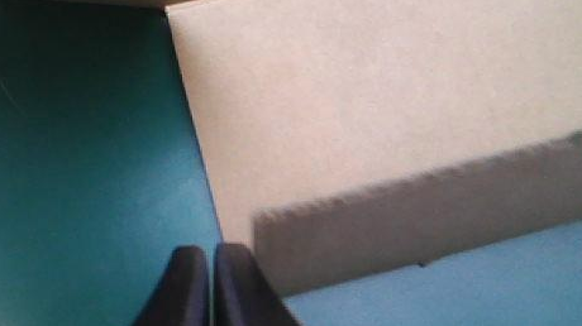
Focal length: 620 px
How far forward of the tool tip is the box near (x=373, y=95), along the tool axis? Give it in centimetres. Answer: 10.3 cm
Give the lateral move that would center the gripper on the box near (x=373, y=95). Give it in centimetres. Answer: Right by 5.7 cm
